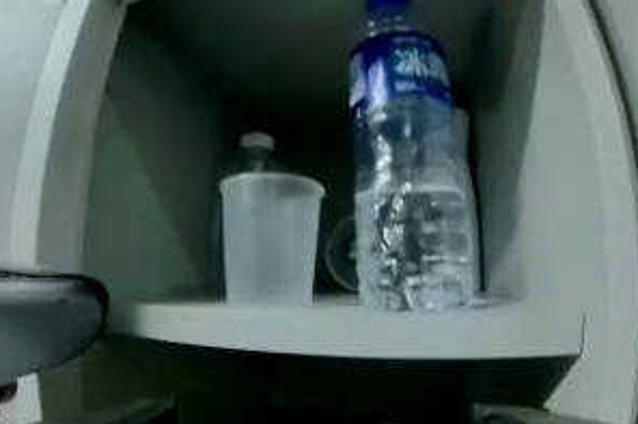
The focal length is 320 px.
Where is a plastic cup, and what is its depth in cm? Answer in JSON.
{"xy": [268, 209], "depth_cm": 17.9}
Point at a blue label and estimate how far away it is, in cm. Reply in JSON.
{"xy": [397, 65], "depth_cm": 17.0}
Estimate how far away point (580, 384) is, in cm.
12.1
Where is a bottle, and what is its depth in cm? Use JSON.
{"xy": [412, 214], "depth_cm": 16.5}
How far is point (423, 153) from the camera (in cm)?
16.9
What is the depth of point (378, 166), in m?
0.180
